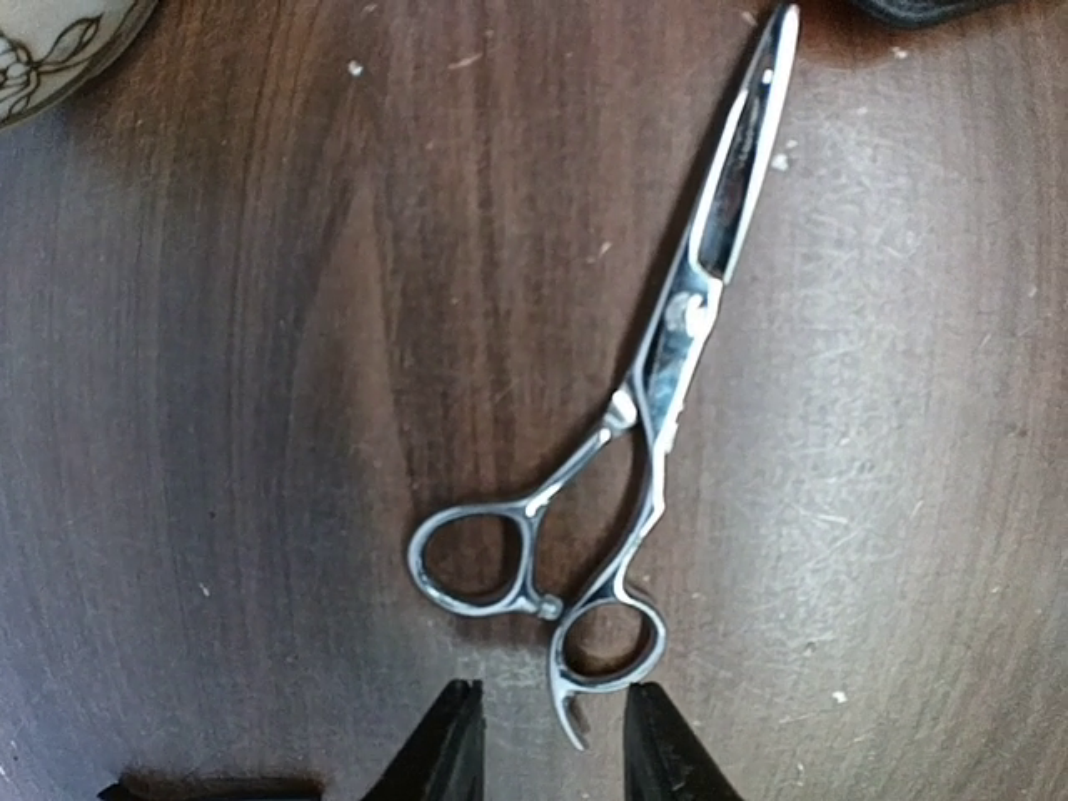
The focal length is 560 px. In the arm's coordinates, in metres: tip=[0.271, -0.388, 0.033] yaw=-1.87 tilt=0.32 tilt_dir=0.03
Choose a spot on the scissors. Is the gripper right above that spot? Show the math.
Scissors: pixel (643, 409)
Where the gripper would land: (565, 648)
Error right in the picture ≈ 0.014 m
Error up in the picture ≈ 0.053 m
Picture right, in the arm's axes = (cos(yaw), sin(yaw)) = (cos(-1.87), sin(-1.87)) = (-0.295, -0.956)
Picture up, in the arm's axes = (-sin(yaw), cos(yaw)) = (0.956, -0.295)
Move = error right × picture right + error up × picture up = 0.014 × (-0.295, -0.956) + 0.053 × (0.956, -0.295) = (0.047, -0.029) m
New position = tip + move = (0.271, -0.388) + (0.047, -0.029) = (0.318, -0.417) m
Distance to move = √(0.047² + (-0.029)²) = 0.055 m
Lined up (within 0.02 m)? 0.055 ≥ 0.02, so no
